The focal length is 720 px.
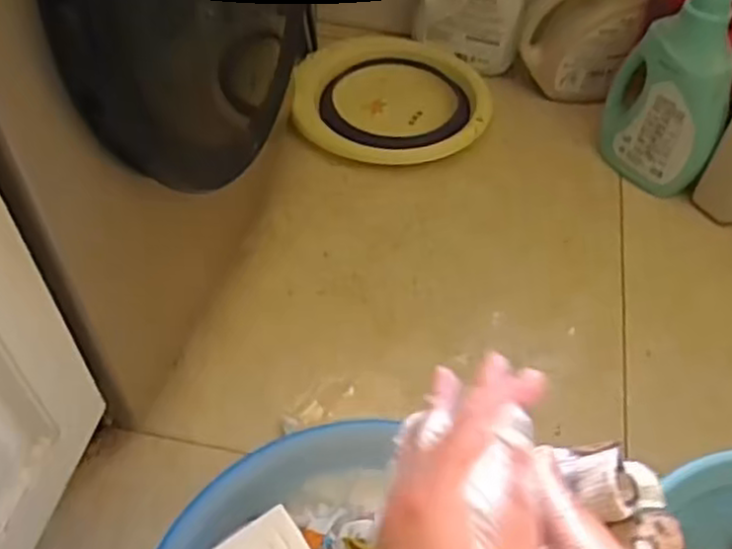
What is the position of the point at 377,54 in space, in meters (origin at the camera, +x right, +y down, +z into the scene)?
(0.020, -0.373, 1.216)

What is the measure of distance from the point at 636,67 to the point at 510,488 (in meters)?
0.92

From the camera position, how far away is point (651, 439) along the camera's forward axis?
0.81 m

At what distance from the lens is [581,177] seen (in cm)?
107.1

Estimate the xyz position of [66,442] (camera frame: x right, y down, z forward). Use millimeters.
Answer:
(-255, 143, 622)

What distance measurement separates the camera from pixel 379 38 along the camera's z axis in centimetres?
127.0

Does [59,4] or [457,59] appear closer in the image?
[59,4]

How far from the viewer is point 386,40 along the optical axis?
4.149 feet

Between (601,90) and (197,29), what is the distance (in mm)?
708

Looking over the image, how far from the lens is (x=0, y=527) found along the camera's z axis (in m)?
0.55

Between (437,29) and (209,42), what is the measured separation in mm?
538

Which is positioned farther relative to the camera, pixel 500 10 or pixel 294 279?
pixel 500 10

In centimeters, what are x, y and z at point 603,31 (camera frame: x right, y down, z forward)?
(37.5, -38.5, 111.8)

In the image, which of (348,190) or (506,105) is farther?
(506,105)

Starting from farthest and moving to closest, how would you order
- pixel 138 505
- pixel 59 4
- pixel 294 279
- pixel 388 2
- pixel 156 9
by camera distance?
pixel 388 2 → pixel 294 279 → pixel 138 505 → pixel 156 9 → pixel 59 4

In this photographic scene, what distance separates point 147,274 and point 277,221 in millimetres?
206

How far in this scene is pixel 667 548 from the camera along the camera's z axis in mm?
258

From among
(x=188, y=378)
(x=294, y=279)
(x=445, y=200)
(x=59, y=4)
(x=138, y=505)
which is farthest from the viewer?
(x=445, y=200)

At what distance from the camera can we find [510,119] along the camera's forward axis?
1.14 metres

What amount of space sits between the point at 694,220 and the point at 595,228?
15.7cm

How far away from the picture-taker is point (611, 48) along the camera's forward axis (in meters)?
1.13

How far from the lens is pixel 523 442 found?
272 mm

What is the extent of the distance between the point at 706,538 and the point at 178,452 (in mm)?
563
